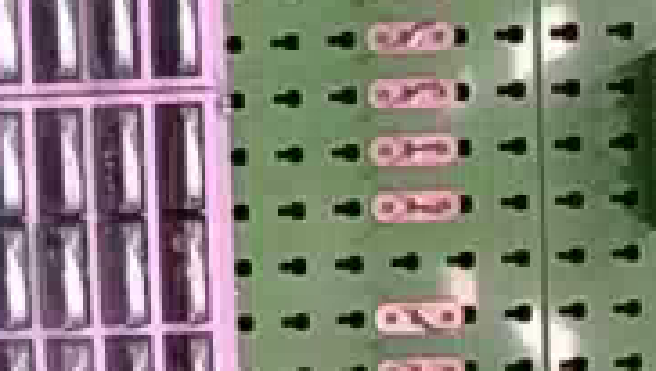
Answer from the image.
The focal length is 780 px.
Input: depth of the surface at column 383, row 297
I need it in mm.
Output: 701
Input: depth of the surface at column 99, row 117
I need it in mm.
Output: 539
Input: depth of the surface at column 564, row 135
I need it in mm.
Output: 709
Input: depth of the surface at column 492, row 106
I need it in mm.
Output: 706
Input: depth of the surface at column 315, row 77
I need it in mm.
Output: 697
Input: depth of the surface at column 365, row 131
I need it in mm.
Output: 700
